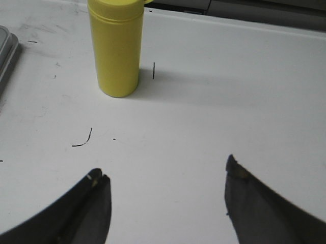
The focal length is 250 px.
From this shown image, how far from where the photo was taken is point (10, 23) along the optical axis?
1.453 ft

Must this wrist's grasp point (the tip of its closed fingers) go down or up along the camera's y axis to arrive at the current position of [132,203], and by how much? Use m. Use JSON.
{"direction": "down", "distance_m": 0.078}

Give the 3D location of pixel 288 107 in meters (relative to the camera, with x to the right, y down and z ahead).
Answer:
(0.219, -0.016, 0.437)

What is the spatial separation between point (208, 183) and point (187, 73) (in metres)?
0.197

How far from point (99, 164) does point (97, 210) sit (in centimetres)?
25.0

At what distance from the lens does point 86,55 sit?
432 mm

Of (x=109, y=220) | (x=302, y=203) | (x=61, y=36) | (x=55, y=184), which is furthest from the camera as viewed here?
(x=61, y=36)

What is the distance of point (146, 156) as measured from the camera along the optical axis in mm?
353

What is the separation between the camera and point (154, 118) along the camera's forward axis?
1.270 feet

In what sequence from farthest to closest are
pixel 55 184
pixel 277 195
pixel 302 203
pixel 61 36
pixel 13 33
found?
1. pixel 61 36
2. pixel 13 33
3. pixel 302 203
4. pixel 55 184
5. pixel 277 195

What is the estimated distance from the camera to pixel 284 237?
0.062 meters

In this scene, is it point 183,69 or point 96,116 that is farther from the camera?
point 183,69

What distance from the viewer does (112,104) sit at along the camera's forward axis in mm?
388

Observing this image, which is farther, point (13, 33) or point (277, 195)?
point (13, 33)

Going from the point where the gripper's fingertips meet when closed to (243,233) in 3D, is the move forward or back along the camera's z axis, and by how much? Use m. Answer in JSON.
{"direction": "back", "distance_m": 0.022}

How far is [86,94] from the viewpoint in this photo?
1.286 ft

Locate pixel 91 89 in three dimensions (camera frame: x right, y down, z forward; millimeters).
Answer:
(-110, -42, 398)

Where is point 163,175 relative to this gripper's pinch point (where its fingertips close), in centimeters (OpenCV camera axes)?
(0.0, 4.9, 22.4)

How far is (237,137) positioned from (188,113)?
84mm

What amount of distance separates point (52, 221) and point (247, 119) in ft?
1.248

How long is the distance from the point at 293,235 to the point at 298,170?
359 mm

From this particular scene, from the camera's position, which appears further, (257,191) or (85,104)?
(85,104)

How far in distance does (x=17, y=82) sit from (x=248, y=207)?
396 mm

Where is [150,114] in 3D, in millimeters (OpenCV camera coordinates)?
(-18, -2, 389)

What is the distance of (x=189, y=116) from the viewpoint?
0.398 meters

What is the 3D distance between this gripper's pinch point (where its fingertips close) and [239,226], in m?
0.035

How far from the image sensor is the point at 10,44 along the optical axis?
0.386 m
